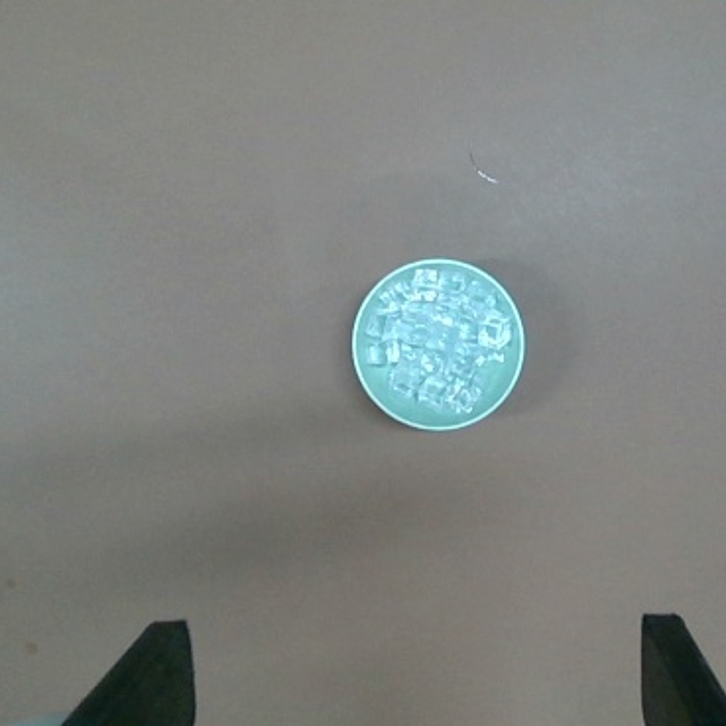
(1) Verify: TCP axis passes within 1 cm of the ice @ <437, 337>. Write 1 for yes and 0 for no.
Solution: 0
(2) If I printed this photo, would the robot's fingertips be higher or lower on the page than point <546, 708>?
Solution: higher
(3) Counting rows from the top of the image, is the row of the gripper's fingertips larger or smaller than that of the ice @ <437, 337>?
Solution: larger
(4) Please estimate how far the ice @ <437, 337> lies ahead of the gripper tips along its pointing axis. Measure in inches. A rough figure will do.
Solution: 18 in
